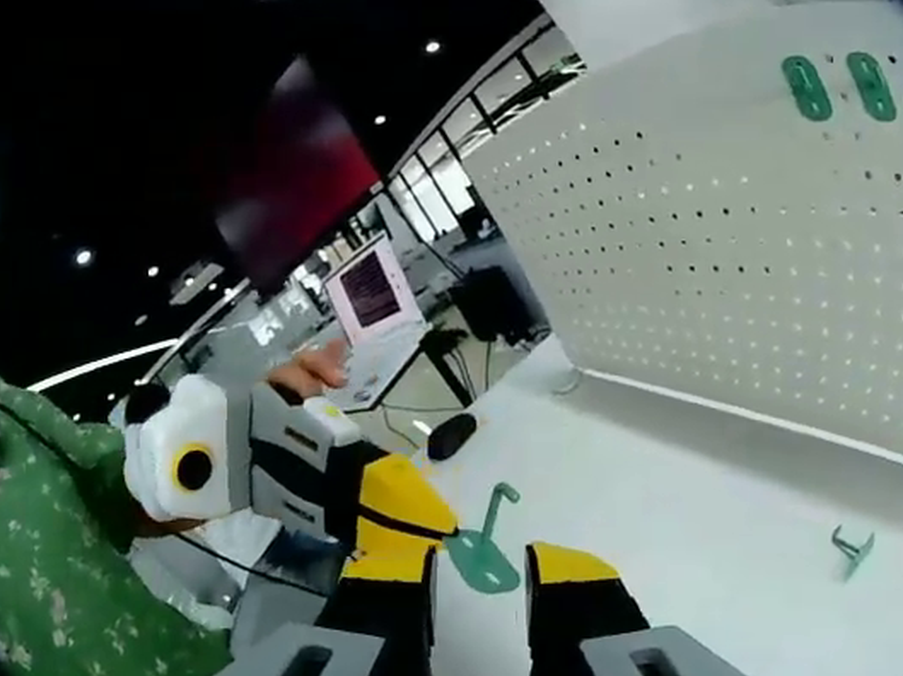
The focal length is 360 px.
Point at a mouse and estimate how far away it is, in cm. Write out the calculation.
Pixel: (451, 434)
Edge pixels: (428, 457), (470, 415)
Apparent size = √((470 - 428)² + (457 - 415)²) = 59 px
Physical size ≈ 10.0 cm
Distance = focal length × physical size / apparent size = 360 × 10.0 / 59 = 61.0 cm
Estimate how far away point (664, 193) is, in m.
0.250
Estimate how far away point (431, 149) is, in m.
4.921
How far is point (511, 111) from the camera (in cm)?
343.5
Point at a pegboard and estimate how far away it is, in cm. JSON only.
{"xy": [721, 246], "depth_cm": 23.9}
